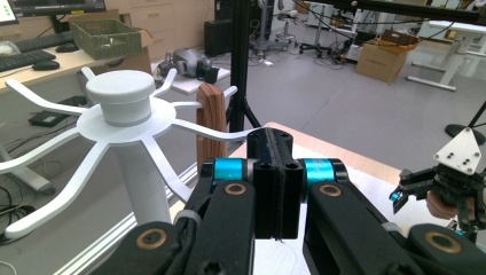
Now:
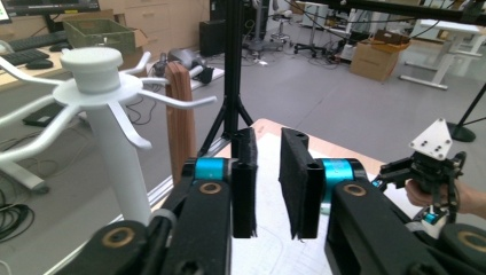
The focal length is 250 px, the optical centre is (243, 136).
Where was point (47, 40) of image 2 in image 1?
[53, 41]
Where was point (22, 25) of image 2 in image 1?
[28, 26]
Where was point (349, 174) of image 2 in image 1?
on the gripper
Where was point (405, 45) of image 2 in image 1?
[412, 45]
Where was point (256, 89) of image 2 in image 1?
[261, 90]
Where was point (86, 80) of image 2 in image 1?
[115, 111]
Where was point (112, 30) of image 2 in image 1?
[118, 31]
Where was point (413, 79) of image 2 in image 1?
[420, 80]
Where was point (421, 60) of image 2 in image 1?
[428, 60]
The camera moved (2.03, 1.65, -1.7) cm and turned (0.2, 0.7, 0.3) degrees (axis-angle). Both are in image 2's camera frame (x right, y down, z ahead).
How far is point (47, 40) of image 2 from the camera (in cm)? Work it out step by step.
Match in image 1: (53, 41)
Lens distortion: small
Corrected for the turn = (53, 41) rotated by (-0.2, -0.7, -0.3) degrees = (48, 42)
Shift in y = 42 - 40 = 2 px, too small to triangulate
Depth by eye ≈ 144.5 cm
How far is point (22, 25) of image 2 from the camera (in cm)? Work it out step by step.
Match in image 1: (28, 26)
Lens distortion: small
Corrected for the turn = (28, 26) rotated by (-0.2, -0.7, -0.3) degrees = (22, 27)
Shift in y = 27 - 25 = 2 px, too small to triangulate
Depth by eye ≈ 166.1 cm
